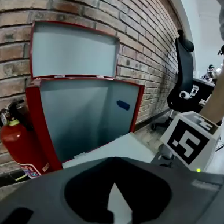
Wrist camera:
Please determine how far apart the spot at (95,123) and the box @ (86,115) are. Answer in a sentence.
It comes to 0.079 meters.
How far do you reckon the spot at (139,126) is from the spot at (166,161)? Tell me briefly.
About 0.805 meters.
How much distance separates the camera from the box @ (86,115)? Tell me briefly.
Roughly 0.413 meters.
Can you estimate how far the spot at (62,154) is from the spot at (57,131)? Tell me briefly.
Just about 0.160 meters.
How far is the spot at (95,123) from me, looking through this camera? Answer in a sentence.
It's roughly 0.469 meters from the lens.
